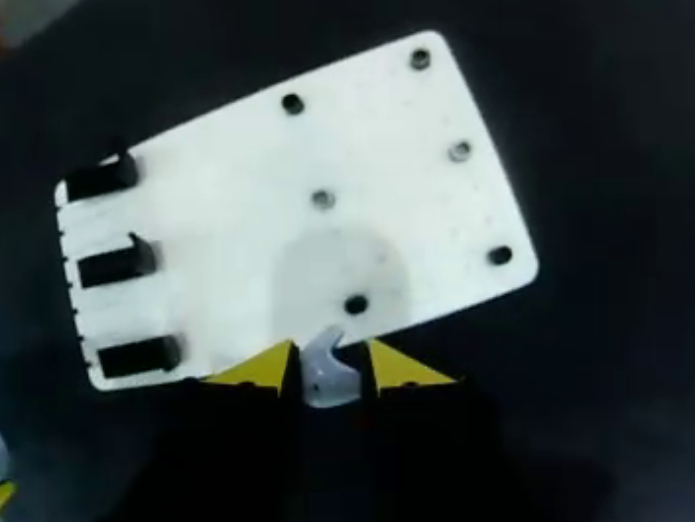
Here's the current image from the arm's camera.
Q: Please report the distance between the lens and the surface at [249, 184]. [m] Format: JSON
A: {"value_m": 0.235}
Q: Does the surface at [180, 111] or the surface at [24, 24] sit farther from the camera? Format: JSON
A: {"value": "surface at [24, 24]"}
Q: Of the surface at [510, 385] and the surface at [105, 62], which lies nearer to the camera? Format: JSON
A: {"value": "surface at [510, 385]"}
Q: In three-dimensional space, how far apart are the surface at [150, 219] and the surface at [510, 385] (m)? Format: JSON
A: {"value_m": 0.237}
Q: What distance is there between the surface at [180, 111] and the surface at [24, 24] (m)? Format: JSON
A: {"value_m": 1.891}
